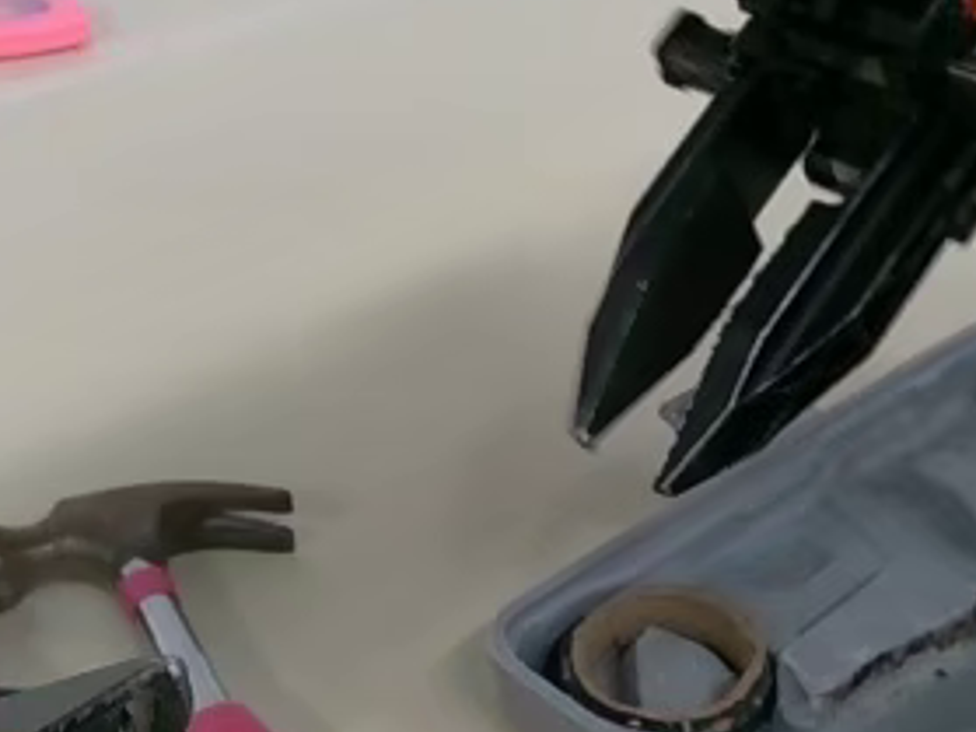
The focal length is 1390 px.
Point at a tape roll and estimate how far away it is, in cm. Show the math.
Pixel: (589, 656)
Endpoints: (578, 626), (771, 699)
Size in the image = sqrt((771 - 578)**2 + (699 - 626)**2) = 206 px
Actual size ~ 4.0 cm
Distance from the camera = focal length * actual size / size in the image = 1390 * 4.0 / 206 = 27.0 cm
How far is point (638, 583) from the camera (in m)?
0.291
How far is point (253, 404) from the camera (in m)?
0.369
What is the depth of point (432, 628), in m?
0.297
